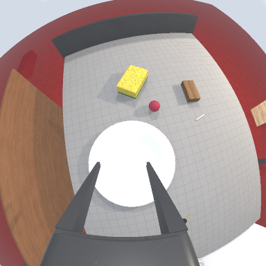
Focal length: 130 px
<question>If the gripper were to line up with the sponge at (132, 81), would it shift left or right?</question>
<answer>right</answer>
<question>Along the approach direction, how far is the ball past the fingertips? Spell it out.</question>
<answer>twenty-two centimetres</answer>
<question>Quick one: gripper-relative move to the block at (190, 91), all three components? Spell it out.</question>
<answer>right twenty-two centimetres, up twelve centimetres, forward twenty-five centimetres</answer>
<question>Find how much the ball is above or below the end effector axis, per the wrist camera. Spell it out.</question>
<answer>up six centimetres</answer>
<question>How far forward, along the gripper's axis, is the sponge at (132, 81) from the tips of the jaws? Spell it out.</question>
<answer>twenty-seven centimetres</answer>
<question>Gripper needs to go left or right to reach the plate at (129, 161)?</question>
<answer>right</answer>
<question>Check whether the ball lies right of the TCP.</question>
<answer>yes</answer>
